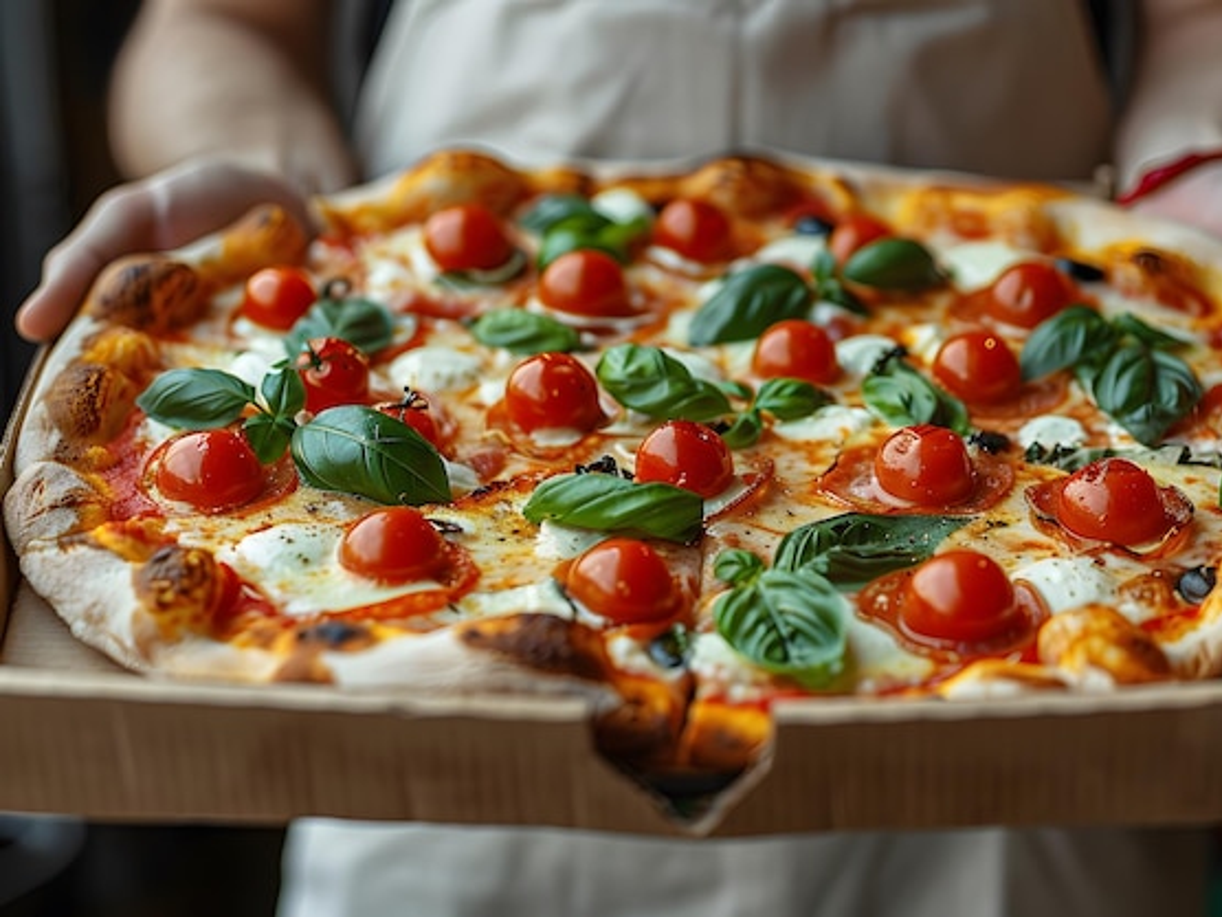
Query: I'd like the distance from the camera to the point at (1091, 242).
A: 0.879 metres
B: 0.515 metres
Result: A
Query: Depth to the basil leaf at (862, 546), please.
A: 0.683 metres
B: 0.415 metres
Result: A
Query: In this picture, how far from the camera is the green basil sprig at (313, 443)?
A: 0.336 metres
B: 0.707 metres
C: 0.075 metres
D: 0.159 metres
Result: B
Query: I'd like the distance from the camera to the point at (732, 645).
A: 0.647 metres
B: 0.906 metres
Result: A
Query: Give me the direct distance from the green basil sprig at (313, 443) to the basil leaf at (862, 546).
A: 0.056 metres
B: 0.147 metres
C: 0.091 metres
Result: B
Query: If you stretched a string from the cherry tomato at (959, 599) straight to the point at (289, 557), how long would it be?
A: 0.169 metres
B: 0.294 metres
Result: A
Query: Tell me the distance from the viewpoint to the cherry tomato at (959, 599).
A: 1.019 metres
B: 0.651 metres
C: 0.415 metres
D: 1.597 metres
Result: B
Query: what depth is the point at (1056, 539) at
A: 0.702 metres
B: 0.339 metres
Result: A
